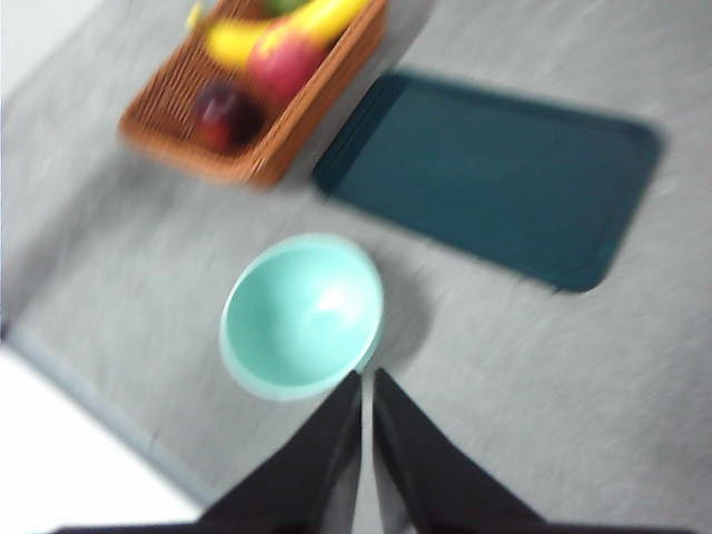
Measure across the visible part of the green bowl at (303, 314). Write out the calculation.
Real size ≈ 12.1 cm
Opposite edges: (221, 317), (382, 317)
Size in pixels = 382 - 221 = 161 px
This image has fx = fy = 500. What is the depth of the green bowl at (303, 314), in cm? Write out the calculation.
Depth = focal length × real size / size in pixels = 500 × 12.1 / 161 = 37.6 cm
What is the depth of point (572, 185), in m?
0.40
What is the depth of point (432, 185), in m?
0.43
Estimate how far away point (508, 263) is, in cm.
38.0
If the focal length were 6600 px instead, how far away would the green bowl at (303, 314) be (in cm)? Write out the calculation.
Depth = focal length × real size / size in pixels = 6600 × 12.1 / 161 = 496.0 cm
